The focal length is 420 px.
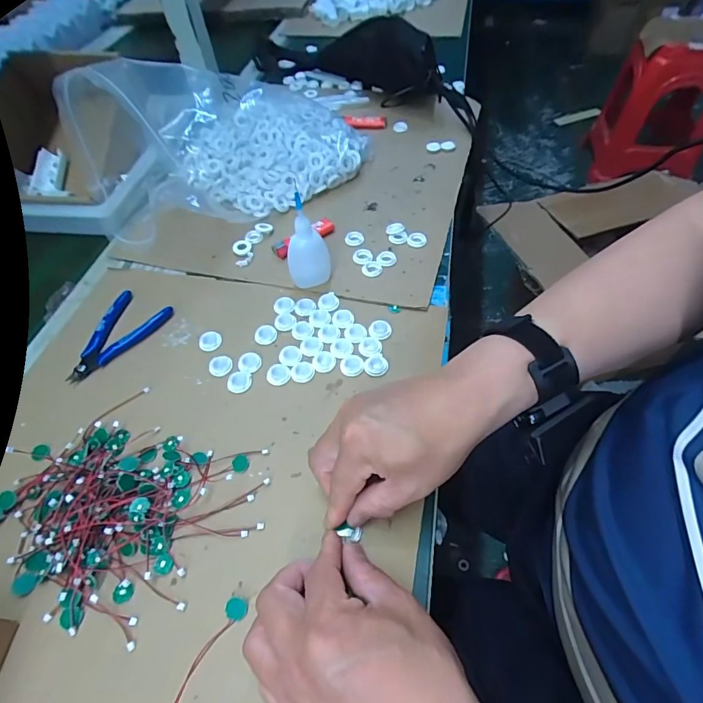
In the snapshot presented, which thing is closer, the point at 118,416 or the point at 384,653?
the point at 384,653

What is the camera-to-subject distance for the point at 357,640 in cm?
22.8

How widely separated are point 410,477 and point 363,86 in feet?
2.456

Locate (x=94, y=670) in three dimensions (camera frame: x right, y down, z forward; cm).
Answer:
(-17.3, 21.5, 28.6)

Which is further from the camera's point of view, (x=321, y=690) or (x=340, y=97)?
(x=340, y=97)

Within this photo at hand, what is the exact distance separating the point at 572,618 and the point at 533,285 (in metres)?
0.689

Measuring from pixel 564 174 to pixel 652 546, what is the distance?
1.910 m

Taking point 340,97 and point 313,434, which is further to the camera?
point 340,97

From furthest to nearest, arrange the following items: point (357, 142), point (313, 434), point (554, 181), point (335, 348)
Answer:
point (554, 181)
point (357, 142)
point (335, 348)
point (313, 434)

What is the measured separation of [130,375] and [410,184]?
1.417ft

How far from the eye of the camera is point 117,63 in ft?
1.506

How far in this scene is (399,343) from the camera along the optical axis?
1.420ft

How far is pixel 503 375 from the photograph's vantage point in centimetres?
29.3

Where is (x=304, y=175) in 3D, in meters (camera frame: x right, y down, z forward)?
(-0.064, -0.237, 0.573)

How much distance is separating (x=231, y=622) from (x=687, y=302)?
1.309ft

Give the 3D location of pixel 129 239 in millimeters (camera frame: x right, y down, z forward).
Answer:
(-289, -145, 552)

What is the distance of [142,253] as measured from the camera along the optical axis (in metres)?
0.529

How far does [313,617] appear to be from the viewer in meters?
0.240

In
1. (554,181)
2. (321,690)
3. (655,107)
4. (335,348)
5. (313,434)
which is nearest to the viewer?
(321,690)

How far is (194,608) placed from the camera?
0.303 m

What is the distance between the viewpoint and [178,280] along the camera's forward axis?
509 millimetres

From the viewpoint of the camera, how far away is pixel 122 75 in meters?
0.469

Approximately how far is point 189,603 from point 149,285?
13.98 inches
